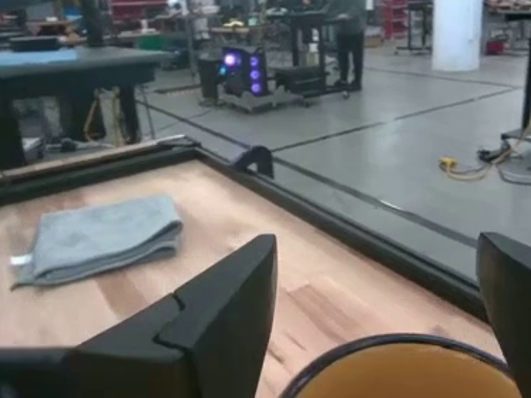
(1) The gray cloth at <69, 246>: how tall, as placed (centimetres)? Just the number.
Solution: 2.5
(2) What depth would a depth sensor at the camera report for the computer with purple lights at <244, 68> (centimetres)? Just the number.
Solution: 466.2
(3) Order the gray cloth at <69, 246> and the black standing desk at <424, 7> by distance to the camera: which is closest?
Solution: gray cloth
